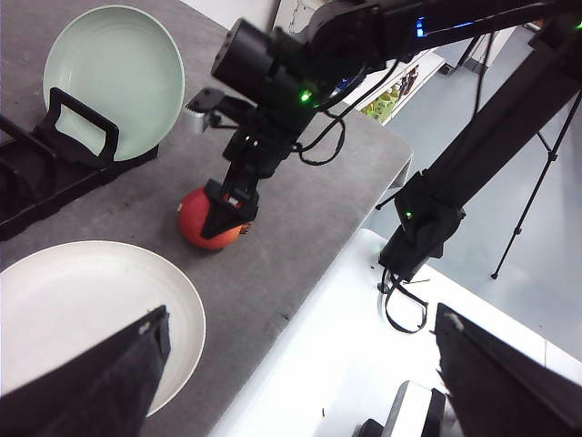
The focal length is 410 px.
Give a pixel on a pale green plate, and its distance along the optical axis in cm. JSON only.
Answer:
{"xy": [114, 76], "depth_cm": 57.1}

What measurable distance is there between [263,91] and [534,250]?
2.357 metres

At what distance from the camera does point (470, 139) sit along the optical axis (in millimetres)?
479

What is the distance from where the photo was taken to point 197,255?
1.714 feet

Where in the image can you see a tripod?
(536, 182)

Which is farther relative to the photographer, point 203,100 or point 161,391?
point 203,100

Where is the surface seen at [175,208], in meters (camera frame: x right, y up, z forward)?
(-0.174, 0.012, 0.564)

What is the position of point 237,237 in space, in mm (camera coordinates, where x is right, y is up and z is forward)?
(-89, -27, 567)

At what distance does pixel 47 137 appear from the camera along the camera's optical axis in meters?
0.542

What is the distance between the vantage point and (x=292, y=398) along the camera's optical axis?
1.437ft

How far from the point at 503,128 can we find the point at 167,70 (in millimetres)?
418

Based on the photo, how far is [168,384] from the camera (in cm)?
38.6

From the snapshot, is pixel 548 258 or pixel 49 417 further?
pixel 548 258

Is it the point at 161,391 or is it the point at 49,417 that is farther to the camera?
the point at 161,391

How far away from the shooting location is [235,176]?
0.445 m

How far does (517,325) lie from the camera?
25.59 inches

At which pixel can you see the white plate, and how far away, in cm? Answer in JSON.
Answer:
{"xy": [74, 301], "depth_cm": 41.9}

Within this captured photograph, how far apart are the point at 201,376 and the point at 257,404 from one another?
2.51 inches

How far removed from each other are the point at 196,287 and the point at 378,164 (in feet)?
1.632

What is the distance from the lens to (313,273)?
571 millimetres
